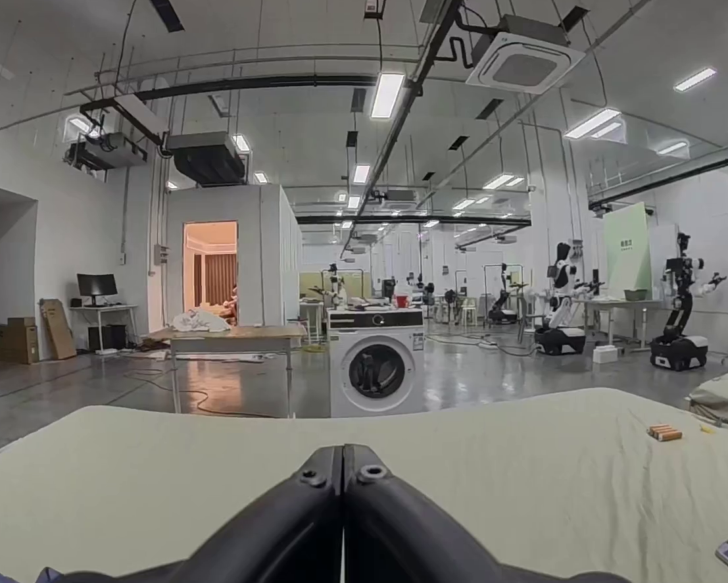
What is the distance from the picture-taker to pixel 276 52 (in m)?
5.742

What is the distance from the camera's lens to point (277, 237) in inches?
279.17

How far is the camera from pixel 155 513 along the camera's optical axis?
541 millimetres

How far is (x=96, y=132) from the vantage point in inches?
200.14

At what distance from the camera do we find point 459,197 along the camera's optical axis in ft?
30.423

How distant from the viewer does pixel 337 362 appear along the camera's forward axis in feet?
7.389

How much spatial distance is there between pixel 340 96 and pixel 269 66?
6.820 feet

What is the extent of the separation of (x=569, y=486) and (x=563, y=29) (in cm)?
434.1

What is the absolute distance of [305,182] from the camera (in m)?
9.074

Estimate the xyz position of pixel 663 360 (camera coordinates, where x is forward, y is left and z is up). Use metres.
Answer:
(3.354, -3.438, -0.796)

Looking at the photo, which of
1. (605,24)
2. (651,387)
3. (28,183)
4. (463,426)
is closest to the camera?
(463,426)

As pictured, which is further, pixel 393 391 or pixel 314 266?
pixel 314 266

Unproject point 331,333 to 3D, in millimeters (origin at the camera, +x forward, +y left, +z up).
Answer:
(2245, 198, -258)

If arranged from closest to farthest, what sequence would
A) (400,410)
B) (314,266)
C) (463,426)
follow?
(463,426)
(400,410)
(314,266)

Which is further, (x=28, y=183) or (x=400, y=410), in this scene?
(x=28, y=183)

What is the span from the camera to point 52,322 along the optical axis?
161.15 inches

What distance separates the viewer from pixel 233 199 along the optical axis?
700.8cm

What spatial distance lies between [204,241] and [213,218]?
0.542 m

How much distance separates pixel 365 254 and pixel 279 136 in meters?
3.754

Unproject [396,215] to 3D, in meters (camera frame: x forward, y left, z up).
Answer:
(8.791, -0.797, 1.815)

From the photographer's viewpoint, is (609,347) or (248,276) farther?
(248,276)

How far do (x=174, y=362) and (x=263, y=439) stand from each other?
5.128 feet

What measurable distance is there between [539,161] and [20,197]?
924.8 cm
